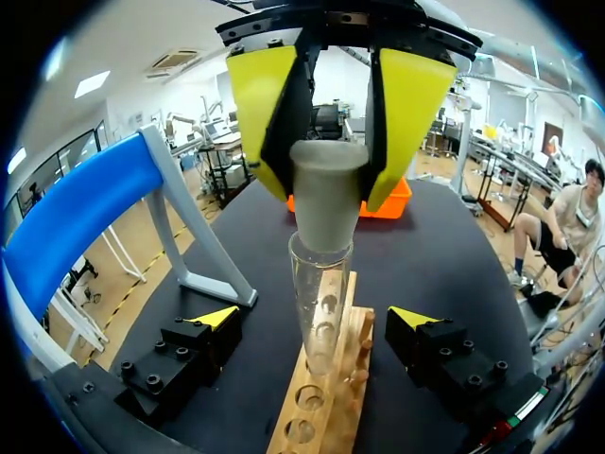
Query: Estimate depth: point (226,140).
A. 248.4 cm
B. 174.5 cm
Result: B
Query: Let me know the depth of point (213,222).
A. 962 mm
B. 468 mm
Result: B
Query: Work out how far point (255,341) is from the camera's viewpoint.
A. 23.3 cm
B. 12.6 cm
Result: A
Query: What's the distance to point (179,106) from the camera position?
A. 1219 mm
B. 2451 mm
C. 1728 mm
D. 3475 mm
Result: D
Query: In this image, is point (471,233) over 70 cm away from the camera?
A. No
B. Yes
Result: A
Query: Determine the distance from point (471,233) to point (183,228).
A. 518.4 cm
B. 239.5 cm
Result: B
